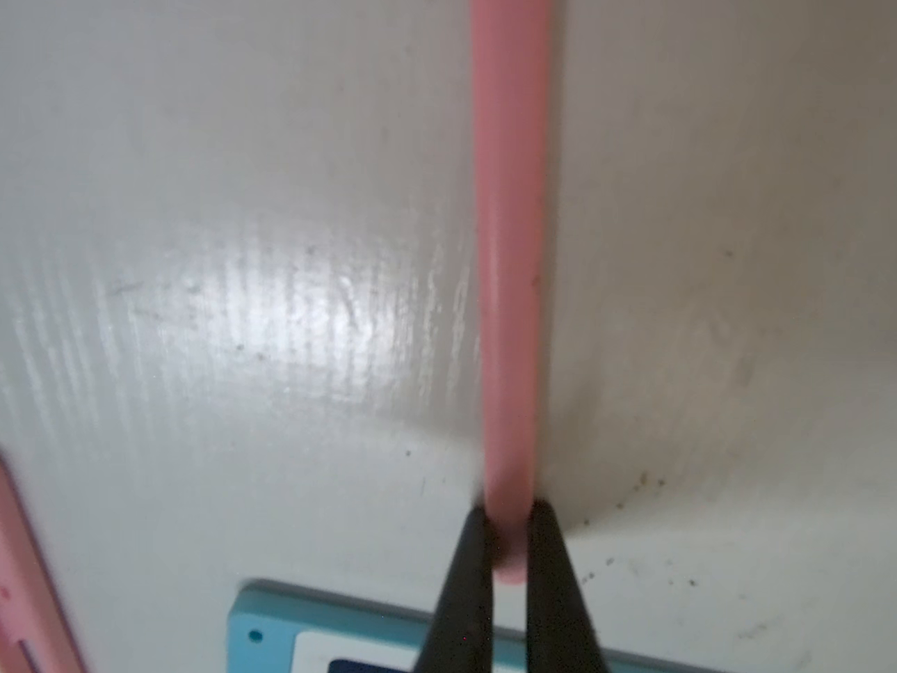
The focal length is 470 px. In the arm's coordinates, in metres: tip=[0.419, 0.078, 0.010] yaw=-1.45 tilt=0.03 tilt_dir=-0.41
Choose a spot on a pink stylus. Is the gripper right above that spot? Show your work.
Pink stylus: pixel (512, 225)
Where the gripper would land: (498, 540)
Offset right in the image ≈ 0.002 m
Offset up in the image ≈ 0.064 m
Image right, in the arm's axes = (cos(yaw), sin(yaw)) = (cos(-1.45), sin(-1.45)) = (0.121, -0.993)
Image up, in the arm's axes = (-sin(yaw), cos(yaw)) = (0.993, 0.121)
Move = offset right · image right + offset up · image up = 0.002 · (0.121, -0.993) + 0.064 · (0.993, 0.121) = (0.064, 0.006) m
Goal = tip + move = (0.419, 0.078) + (0.064, 0.006) = (0.483, 0.084) m
Distance to move = √(0.064² + 0.006²) = 0.064 m
Lined up (within 0.02 m)? 0.064 ≥ 0.02, so no
